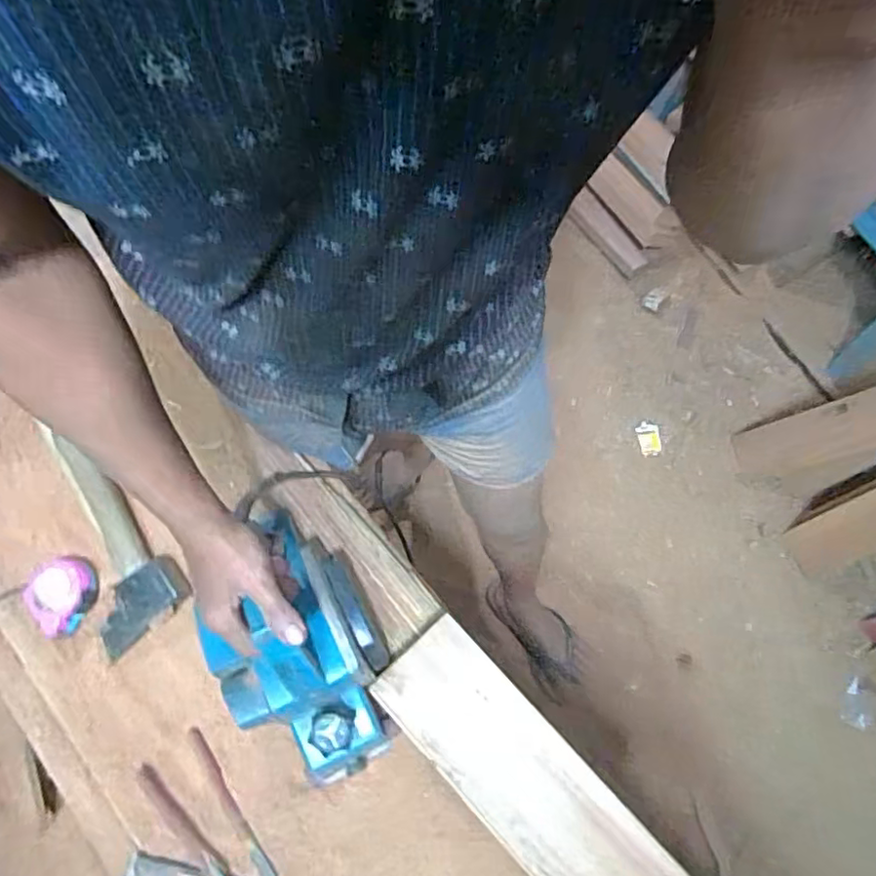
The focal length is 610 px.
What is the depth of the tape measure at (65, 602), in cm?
65.2
